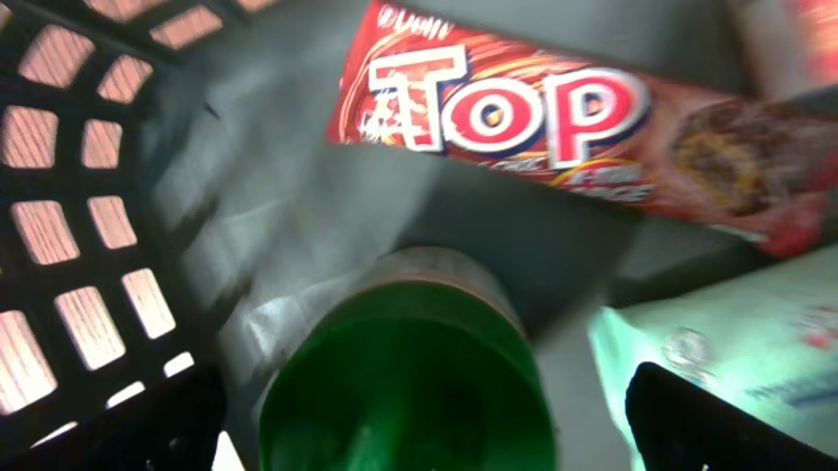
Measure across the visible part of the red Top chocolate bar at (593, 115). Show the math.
Real size ≈ 4.2 cm
Edge pixels: (574, 191), (606, 65)
Size in pixels = √((606 - 574)² + (191 - 65)²) = 130 px
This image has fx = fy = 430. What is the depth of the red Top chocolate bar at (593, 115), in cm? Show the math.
Depth = focal length · real size / size in pixels = 430 · 4.2 / 130 = 13.9 cm
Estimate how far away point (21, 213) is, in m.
0.124
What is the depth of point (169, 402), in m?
0.080
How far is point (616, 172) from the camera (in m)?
0.142
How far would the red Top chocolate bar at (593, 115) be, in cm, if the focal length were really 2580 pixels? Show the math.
Depth = focal length · real size / size in pixels = 2580 · 4.2 / 130 = 83.4 cm
